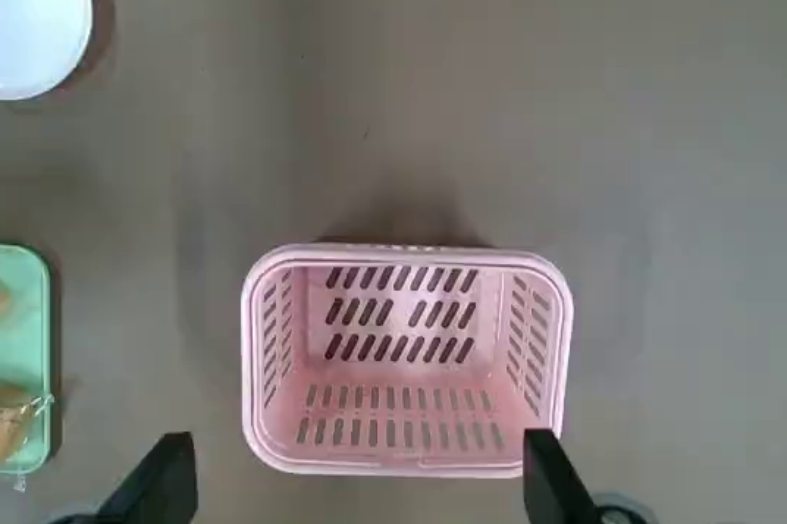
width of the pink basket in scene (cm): 27.5
